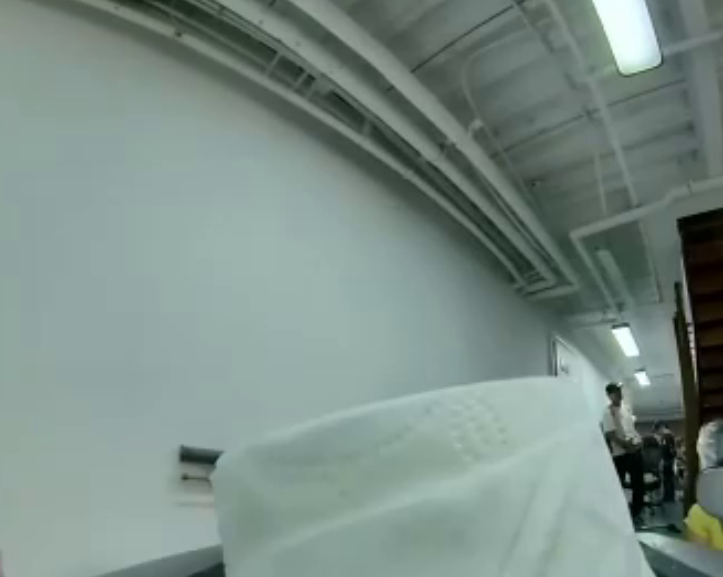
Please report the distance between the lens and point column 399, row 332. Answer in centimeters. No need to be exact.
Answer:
168 centimeters
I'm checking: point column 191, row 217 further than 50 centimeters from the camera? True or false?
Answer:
True
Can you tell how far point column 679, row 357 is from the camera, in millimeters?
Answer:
2505 millimeters
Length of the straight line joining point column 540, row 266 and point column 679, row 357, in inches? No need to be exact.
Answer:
84 inches
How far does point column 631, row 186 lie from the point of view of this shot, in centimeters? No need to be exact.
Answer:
166 centimeters
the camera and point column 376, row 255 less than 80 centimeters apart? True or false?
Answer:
False
